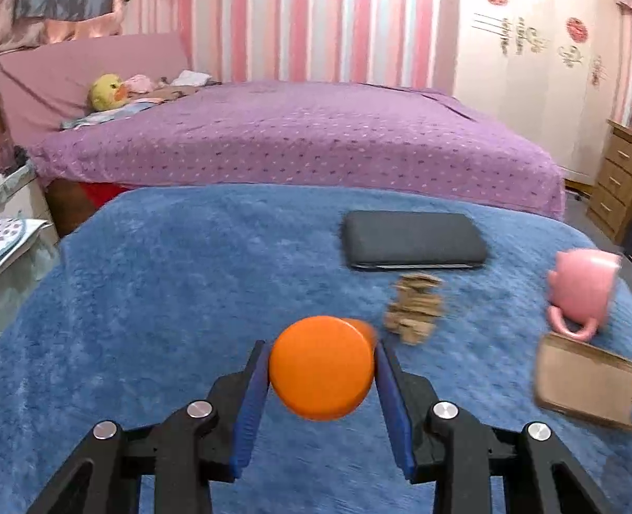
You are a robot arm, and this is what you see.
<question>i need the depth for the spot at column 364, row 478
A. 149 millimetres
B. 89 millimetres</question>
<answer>A. 149 millimetres</answer>
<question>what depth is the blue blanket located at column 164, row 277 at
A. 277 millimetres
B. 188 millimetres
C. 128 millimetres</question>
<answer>A. 277 millimetres</answer>
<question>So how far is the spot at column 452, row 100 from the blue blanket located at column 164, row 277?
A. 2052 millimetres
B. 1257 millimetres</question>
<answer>A. 2052 millimetres</answer>
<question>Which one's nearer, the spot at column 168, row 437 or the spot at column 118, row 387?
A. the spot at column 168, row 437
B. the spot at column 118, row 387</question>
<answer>A. the spot at column 168, row 437</answer>
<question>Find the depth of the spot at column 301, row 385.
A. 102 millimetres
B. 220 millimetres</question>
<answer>A. 102 millimetres</answer>
